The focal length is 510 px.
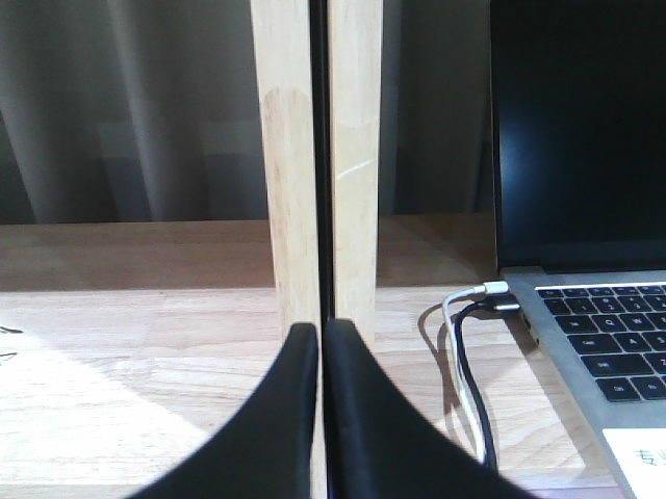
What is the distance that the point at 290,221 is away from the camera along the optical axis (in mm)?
195

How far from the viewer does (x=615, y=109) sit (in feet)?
1.33

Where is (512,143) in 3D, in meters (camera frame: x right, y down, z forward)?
(0.151, -0.067, 0.408)

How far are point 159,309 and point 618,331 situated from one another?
0.33 metres

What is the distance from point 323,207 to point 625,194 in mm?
328

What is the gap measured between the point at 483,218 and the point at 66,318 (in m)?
0.39

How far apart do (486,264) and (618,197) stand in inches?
4.46

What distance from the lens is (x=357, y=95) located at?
6.95 inches

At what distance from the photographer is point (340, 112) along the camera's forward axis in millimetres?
178

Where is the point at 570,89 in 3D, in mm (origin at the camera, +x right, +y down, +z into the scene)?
(195, -108, 405)

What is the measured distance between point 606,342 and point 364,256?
215mm

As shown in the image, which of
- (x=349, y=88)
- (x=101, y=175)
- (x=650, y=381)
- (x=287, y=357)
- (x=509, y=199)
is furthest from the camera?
(x=101, y=175)

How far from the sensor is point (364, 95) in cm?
17.7

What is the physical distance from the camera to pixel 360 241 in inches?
8.03

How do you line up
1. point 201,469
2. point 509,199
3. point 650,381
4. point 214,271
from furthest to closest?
1. point 214,271
2. point 509,199
3. point 650,381
4. point 201,469

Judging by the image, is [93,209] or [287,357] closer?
[287,357]

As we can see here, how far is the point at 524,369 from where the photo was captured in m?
0.33

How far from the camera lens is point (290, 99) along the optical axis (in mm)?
171

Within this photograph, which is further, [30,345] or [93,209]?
[93,209]

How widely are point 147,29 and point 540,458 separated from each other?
1.669 feet

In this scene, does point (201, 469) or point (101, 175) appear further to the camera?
point (101, 175)

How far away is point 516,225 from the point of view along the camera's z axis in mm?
410

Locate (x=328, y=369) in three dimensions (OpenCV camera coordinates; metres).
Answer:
(0.002, 0.027, 0.099)
